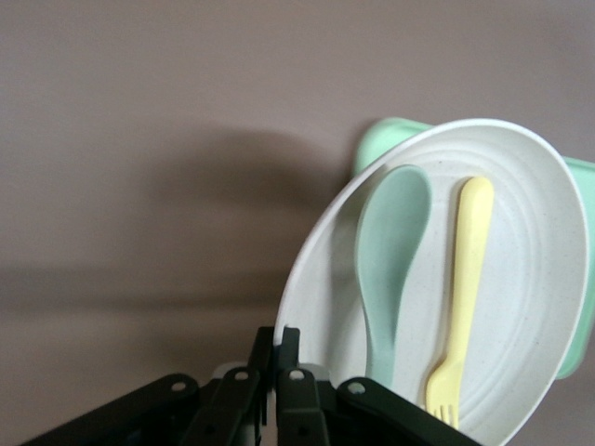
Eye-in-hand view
If I'm looking through this camera, how far away is pixel (x=465, y=426)?
Answer: 22.1 centimeters, roughly.
depth from camera for pixel (x=93, y=198)
Answer: Approximately 22.5 centimeters.
Which is more close to camera, pixel (x=359, y=418) or pixel (x=126, y=132)?
Answer: Pixel (x=359, y=418) is in front.
Could you estimate how far pixel (x=28, y=170) is from the camera?
Answer: Looks like 21.0 centimeters.
Where along the depth axis is pixel (x=398, y=263), counting from the camera?
Answer: Roughly 17.2 centimeters from the viewpoint.
How far is pixel (x=391, y=363) from where the picture was taken?
Answer: 18.1 centimeters.
Pixel (x=359, y=418) from pixel (x=465, y=426), distance?
Answer: Close to 16.1 centimeters.
